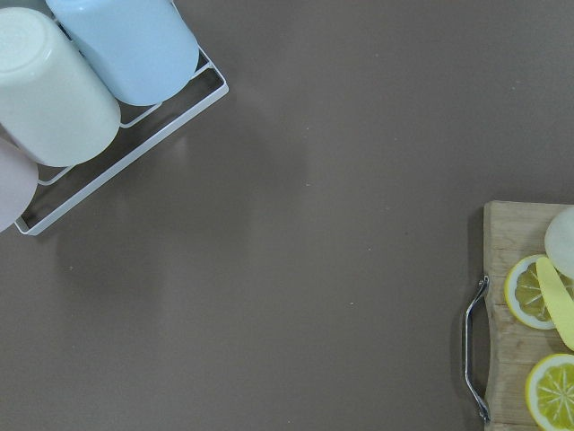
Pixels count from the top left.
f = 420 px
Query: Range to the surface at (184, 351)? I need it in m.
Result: About 0.351m.
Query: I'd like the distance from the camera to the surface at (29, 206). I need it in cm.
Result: About 37.8cm.
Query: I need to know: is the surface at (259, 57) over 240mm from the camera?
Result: Yes.
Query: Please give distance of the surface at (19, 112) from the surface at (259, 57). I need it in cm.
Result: About 21.3cm.
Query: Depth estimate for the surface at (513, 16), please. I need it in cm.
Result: About 37.9cm.
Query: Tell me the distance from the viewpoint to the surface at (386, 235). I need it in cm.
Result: About 35.6cm.
